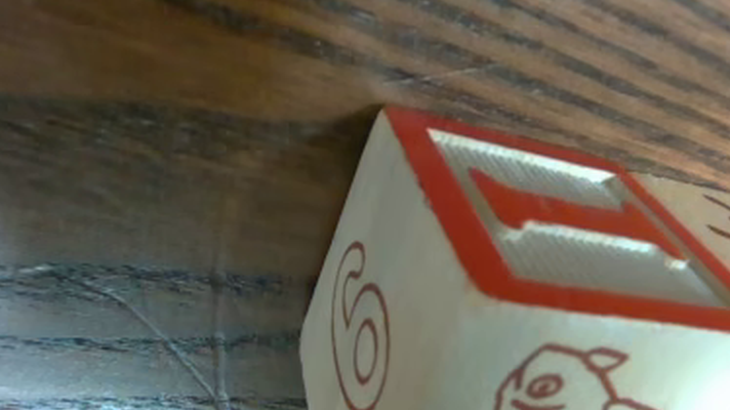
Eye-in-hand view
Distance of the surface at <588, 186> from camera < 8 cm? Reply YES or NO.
YES
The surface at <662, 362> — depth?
The surface at <662, 362> sits about 4 cm away.
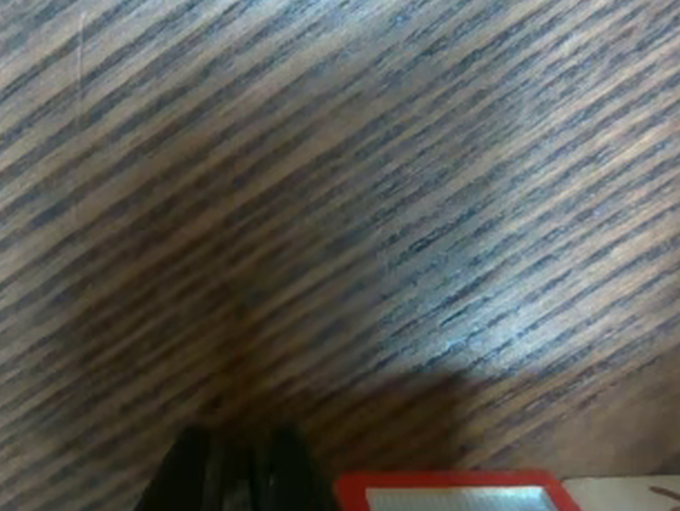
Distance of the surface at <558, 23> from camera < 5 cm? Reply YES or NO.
NO
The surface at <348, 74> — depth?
The surface at <348, 74> sits about 9 cm away.
